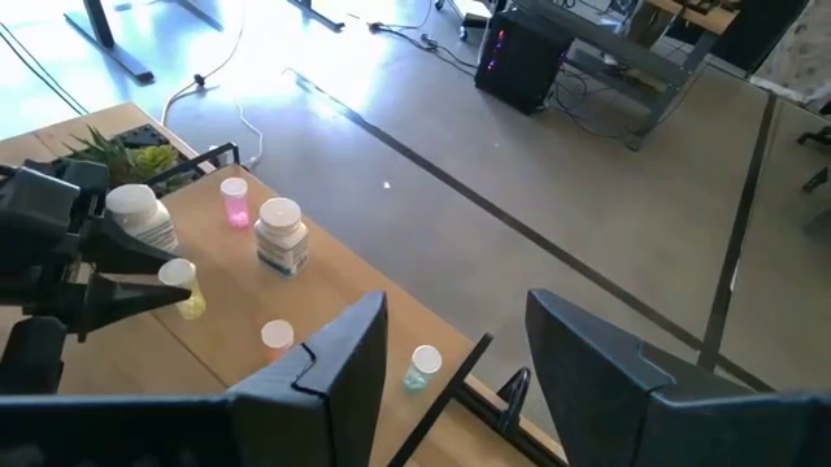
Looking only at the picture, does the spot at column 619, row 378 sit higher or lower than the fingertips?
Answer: lower
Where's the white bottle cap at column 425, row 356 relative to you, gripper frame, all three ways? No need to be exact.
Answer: 9 mm to the left; 179 mm down; 220 mm forward
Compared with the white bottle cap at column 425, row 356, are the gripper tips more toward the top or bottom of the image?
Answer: top
